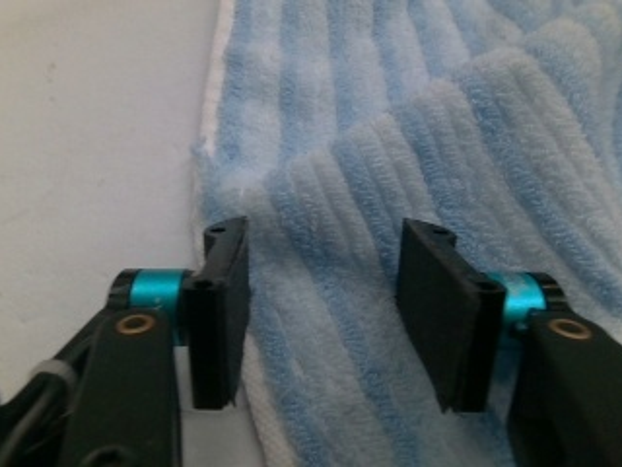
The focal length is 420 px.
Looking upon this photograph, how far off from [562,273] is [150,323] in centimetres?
8.9

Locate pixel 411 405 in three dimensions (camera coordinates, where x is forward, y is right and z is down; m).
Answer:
(0.096, 0.022, 0.038)

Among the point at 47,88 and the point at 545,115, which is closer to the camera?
the point at 545,115

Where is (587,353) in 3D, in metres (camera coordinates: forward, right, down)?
(0.066, 0.041, 0.018)

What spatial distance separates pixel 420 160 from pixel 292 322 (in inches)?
2.00

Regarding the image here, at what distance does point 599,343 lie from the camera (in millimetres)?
68

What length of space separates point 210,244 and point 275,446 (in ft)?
0.149

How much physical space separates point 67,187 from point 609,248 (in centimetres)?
14.2

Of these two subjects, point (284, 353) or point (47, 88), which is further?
point (47, 88)

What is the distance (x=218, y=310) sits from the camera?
0.227 feet

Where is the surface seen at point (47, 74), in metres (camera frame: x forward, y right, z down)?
(0.143, -0.094, -0.057)

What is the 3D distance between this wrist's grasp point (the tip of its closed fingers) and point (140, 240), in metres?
0.050

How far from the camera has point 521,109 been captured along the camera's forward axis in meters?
0.104

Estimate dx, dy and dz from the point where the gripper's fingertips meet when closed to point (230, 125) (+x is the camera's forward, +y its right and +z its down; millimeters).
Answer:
(24, -29, -42)

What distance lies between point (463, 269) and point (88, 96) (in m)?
0.133

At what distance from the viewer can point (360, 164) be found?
0.104 meters

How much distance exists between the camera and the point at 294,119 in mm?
141

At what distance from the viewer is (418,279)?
0.087 m

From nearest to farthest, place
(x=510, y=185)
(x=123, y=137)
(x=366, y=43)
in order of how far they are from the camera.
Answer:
(x=510, y=185)
(x=123, y=137)
(x=366, y=43)

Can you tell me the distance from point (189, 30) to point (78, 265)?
10.6cm

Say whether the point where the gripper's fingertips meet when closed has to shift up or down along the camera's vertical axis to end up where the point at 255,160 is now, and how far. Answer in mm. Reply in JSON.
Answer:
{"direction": "up", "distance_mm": 27}

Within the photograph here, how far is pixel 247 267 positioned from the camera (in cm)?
8.7

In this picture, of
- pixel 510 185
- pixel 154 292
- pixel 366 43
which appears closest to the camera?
pixel 154 292

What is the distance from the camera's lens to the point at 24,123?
13.1 cm

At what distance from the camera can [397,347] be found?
0.089 metres

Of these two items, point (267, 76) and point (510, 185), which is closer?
point (510, 185)

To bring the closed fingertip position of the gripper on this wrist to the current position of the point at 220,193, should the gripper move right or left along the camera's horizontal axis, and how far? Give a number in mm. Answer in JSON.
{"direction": "left", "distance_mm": 25}
